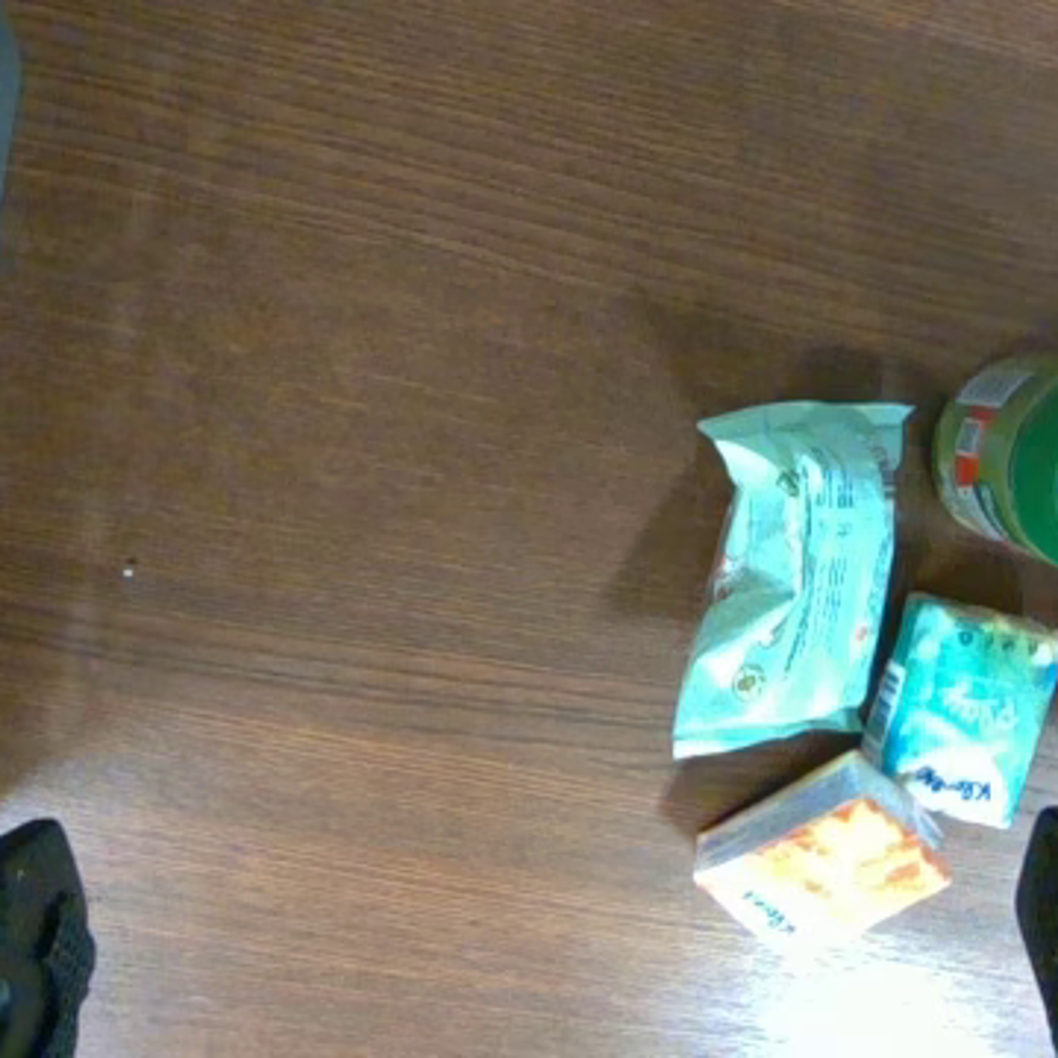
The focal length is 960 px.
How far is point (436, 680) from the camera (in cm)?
35.4
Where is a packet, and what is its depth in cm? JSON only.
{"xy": [812, 454], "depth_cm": 29.9}
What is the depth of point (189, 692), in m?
0.351
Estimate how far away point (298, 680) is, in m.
0.352
